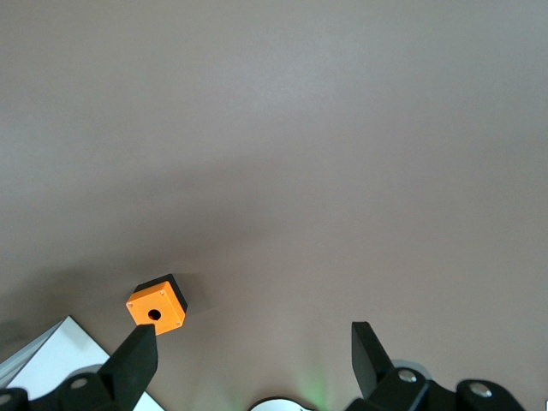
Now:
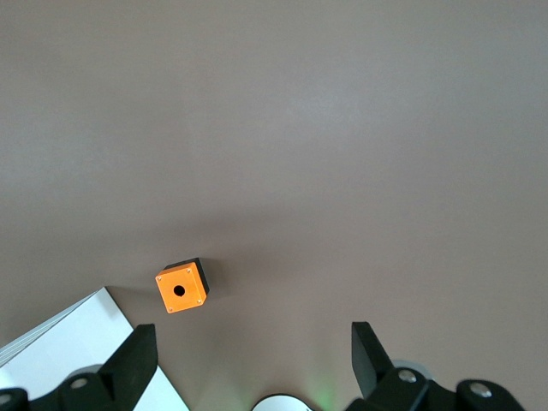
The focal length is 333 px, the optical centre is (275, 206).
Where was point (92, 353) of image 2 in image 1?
hidden
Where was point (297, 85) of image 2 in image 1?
[264, 75]
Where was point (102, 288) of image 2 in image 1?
[67, 318]
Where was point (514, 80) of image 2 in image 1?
[495, 58]
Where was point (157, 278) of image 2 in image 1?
[128, 304]
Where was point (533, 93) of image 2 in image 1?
[514, 71]
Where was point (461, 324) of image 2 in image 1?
[447, 310]
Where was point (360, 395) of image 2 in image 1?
on the gripper
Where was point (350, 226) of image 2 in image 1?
[332, 225]
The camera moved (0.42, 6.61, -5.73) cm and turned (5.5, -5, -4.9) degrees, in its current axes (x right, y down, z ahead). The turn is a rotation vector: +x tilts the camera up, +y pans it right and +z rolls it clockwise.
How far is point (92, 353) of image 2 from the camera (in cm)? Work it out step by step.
Match in image 1: hidden, so can't triangulate
Depth: about 56.5 cm
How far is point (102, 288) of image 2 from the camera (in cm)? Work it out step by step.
Match in image 1: (67, 318)
Lens distortion: small
With the camera's turn undone = (67, 318) rotated by (-5.5, 5, 4.9) degrees = (89, 331)
Disparity in y = 331 - 288 = 43 px
Pixels from centre = 331 - 206 = 125 px
Depth = (focal length * move down - pixels from centre * move ahead) / disparity = (333 * 6.61 - 125 * (-5.73)) / 43 = (2201.13 - (-716.25)) / 43 = 2917.38 / 43 = 67.8 cm
